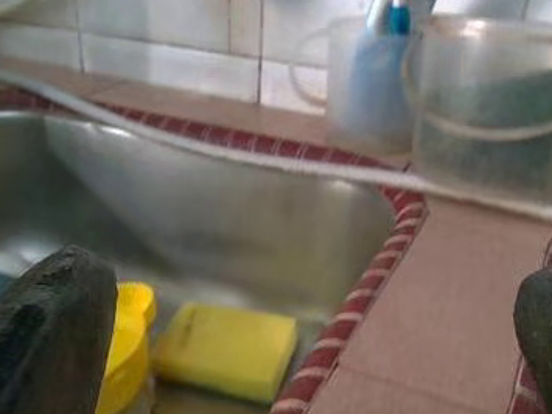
> Can u tell how long the yellow sponge is
[inches] Roughly is fine. Just the number.
4
> What's the depth of the yellow sponge in this frame? [inches] Roughly is fine. Just the number.
18
